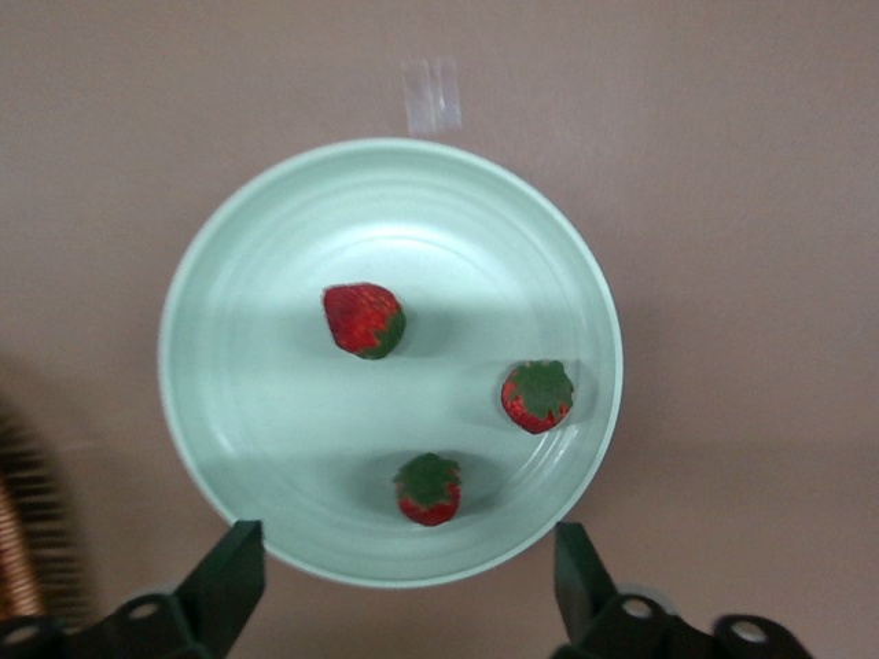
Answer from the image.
The lateral offset of the plate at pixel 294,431 from the gripper fingertips is 60 millimeters left.
The lateral offset of the red strawberry at pixel 364,315 from the gripper fingertips is 22 millimeters left.
To face the red strawberry at pixel 364,315 head-on, the arm should shift in its camera frame up.
The axial distance from the jaws to the red strawberry at pixel 364,315 is 60 millimeters.
Measured along the approach axis, the fingertips are short of the plate by 88 millimeters.
